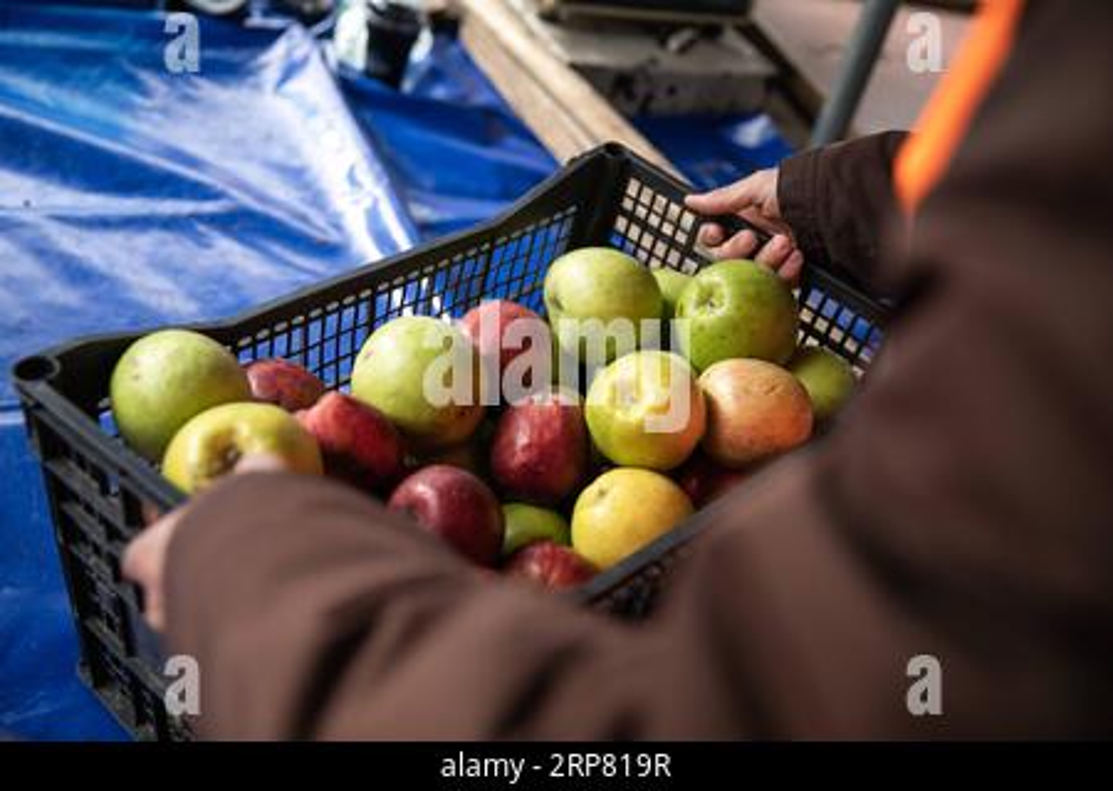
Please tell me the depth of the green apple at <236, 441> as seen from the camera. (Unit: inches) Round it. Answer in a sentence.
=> From the lens, the green apple at <236, 441> is about 29 inches away.
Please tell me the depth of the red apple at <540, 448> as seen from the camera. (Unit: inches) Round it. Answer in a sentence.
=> From the lens, the red apple at <540, 448> is about 34 inches away.
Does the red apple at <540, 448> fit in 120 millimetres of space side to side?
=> Yes.
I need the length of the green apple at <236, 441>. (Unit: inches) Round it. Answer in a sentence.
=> Tip to tip, the green apple at <236, 441> measures about 3 inches.
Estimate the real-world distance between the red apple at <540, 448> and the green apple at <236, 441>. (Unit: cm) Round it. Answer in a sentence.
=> The straight-line distance between the red apple at <540, 448> and the green apple at <236, 441> is 19 centimetres.
